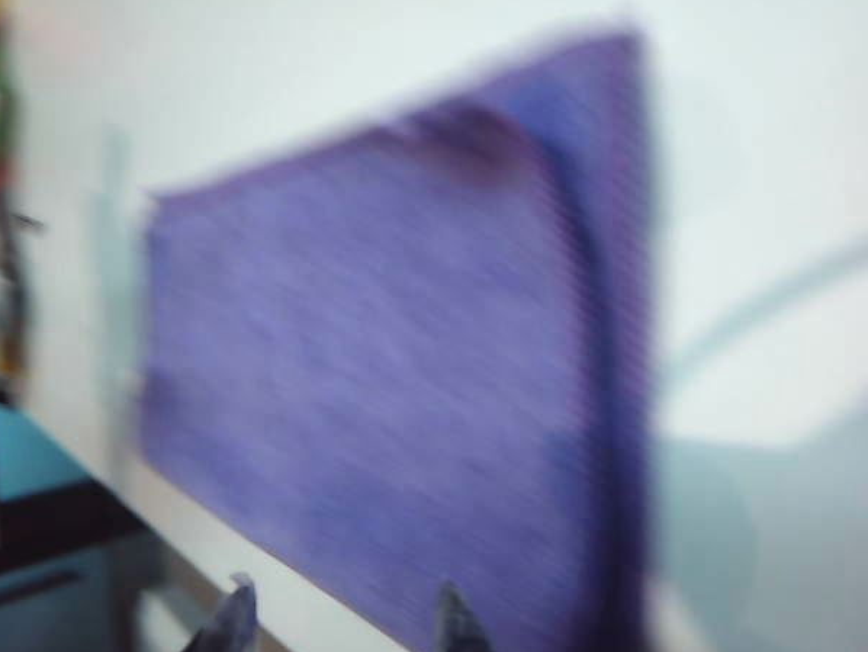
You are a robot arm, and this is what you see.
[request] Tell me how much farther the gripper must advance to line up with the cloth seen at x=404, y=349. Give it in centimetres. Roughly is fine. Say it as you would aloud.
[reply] Nine centimetres
